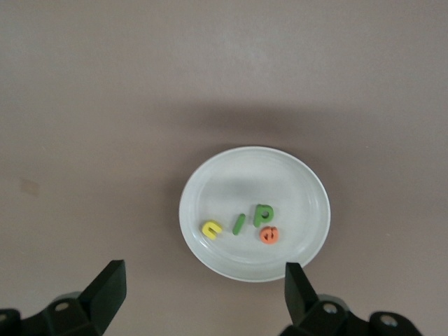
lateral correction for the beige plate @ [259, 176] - Right.
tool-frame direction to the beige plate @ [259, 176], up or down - Up.
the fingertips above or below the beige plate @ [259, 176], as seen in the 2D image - Below.
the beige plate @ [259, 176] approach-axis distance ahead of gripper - 8.0 inches.
